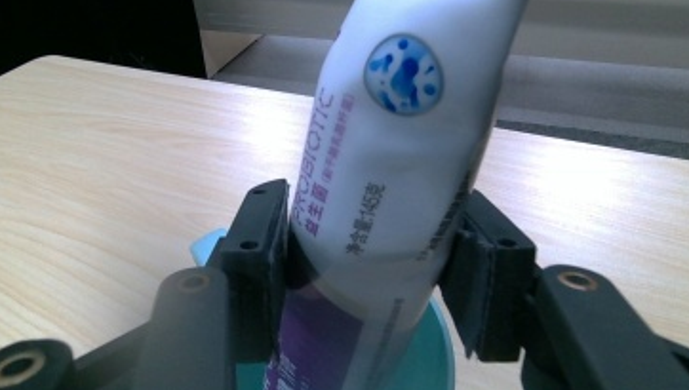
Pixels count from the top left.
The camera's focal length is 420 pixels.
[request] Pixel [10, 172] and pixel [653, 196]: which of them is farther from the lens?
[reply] pixel [10, 172]
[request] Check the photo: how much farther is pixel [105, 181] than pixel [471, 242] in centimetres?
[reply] 25.8 centimeters
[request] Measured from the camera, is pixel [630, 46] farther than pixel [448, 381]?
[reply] yes
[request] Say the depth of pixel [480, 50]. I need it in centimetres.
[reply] 6.2 centimeters
